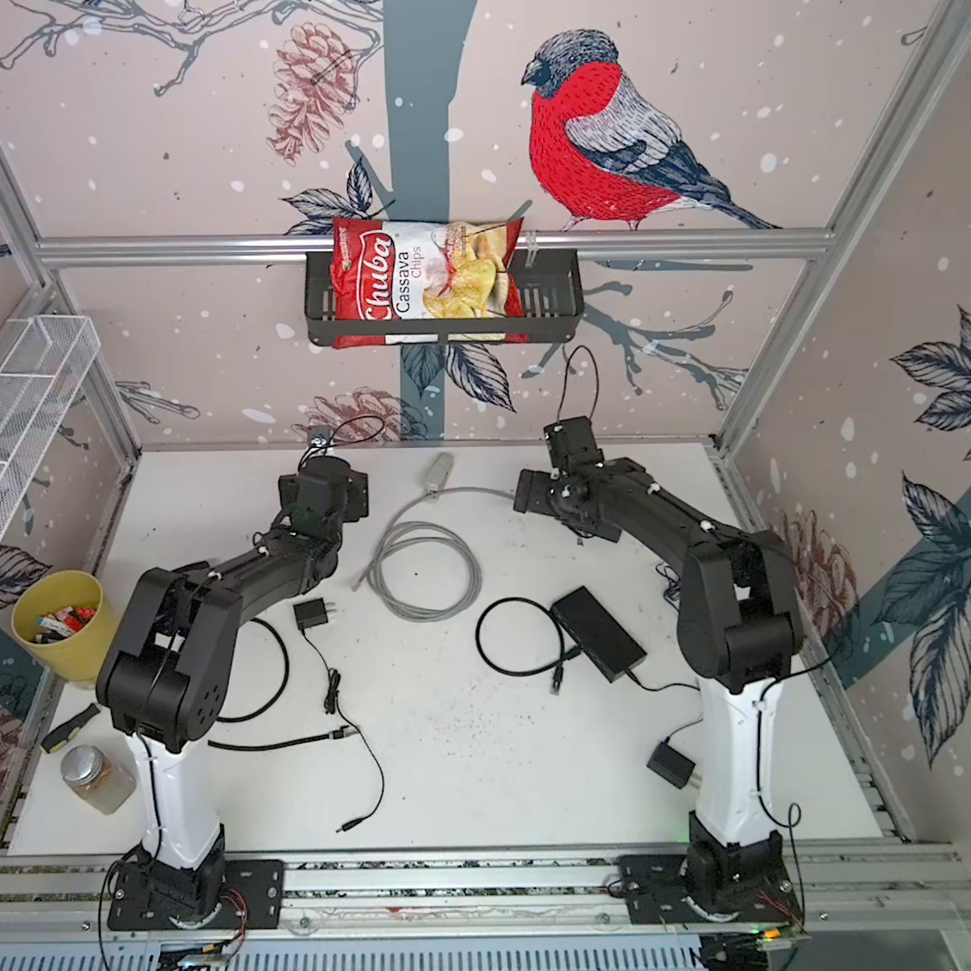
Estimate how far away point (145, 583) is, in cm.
54.4
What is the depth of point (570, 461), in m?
0.826
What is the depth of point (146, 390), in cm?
118.0
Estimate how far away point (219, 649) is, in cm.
52.4
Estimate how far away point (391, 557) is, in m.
1.063
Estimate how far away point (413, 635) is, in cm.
97.3
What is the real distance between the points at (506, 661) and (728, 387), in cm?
69.3
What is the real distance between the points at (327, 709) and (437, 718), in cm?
15.5
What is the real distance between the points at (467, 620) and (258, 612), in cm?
44.0
